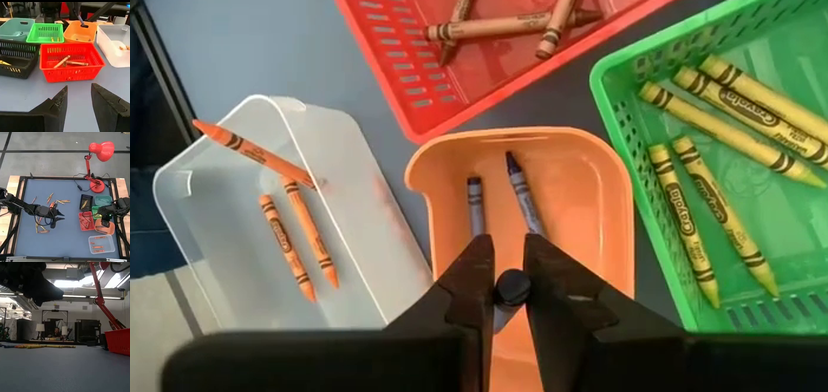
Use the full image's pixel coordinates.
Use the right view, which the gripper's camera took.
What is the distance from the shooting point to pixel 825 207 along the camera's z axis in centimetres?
17.9

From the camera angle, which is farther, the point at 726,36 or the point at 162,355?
the point at 162,355

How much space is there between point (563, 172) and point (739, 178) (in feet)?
0.278

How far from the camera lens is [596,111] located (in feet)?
0.673

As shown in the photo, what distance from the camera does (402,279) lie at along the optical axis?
22.4 centimetres

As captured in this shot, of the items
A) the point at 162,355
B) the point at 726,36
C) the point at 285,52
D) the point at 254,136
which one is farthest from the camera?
the point at 162,355

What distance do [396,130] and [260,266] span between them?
0.143 meters

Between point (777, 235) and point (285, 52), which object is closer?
point (777, 235)

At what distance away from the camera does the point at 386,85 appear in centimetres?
17.8

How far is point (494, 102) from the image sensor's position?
0.163m

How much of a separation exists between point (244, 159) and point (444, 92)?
16.3 cm

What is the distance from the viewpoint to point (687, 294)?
16.8 centimetres

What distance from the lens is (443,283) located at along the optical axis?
7.3 centimetres

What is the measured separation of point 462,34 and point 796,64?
15.6 centimetres

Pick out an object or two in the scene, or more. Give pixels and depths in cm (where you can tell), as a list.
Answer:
- red basket [571,48]
- orange tray [594,215]: 21.2 cm

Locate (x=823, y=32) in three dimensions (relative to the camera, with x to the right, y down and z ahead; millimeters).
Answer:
(149, -71, 166)

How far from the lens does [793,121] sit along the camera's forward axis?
0.170m

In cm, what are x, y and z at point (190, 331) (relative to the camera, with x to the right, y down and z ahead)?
(-129.2, 60.6, 169.1)
